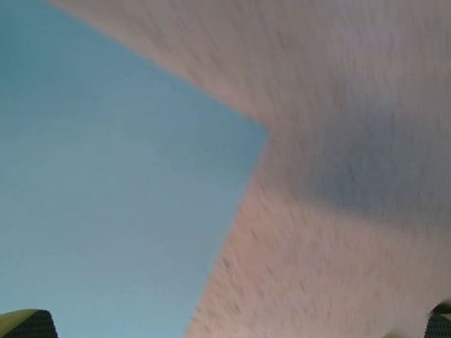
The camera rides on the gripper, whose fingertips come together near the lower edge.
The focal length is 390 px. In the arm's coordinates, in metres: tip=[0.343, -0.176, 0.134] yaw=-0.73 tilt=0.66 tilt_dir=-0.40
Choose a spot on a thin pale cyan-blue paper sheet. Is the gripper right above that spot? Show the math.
Thin pale cyan-blue paper sheet: pixel (82, 178)
Where the gripper would land: (91, 201)
Error right in the image ≈ -0.003 m
Error up in the image ≈ 0.012 m
Image right, in the arm's axes = (cos(yaw), sin(yaw)) = (cos(-0.73), sin(-0.73)) = (0.745, -0.667)
Image up, in the arm's axes = (-sin(yaw), cos(yaw)) = (0.667, 0.745)
Move = error right × image right + error up × image up = -0.003 × (0.745, -0.667) + 0.012 × (0.667, 0.745) = (0.006, 0.011) m
Goal = tip + move = (0.343, -0.176) + (0.006, 0.011) = (0.349, -0.165) m
Distance to move = √(0.006² + 0.011²) = 0.013 m
Lined up (within 0.02 m)? 0.013 < 0.02, so yes
